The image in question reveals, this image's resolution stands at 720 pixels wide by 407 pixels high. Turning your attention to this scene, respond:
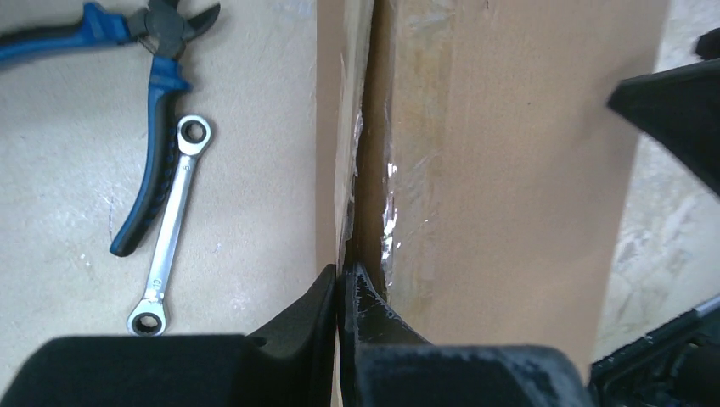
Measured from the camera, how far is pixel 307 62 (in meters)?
0.219

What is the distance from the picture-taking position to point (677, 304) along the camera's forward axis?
355 millimetres

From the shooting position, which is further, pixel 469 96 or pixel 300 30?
pixel 300 30

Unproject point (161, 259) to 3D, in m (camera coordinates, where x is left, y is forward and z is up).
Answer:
(0.121, 0.215, -0.032)

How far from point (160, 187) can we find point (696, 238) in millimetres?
454

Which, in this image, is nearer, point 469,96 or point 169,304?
point 469,96

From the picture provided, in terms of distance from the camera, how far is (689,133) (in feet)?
0.462

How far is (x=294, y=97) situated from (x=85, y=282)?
0.538 feet

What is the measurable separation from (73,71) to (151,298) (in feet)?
0.429

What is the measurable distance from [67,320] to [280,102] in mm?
180

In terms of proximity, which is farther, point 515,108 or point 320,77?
point 320,77

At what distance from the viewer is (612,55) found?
0.568 ft

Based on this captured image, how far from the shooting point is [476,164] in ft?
0.512

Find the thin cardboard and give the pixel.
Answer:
[331, 127]

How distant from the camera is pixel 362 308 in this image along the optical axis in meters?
0.095

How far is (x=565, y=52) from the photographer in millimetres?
159

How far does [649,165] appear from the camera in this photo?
309 millimetres

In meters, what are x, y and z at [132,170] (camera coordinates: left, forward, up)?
(0.132, 0.205, 0.020)
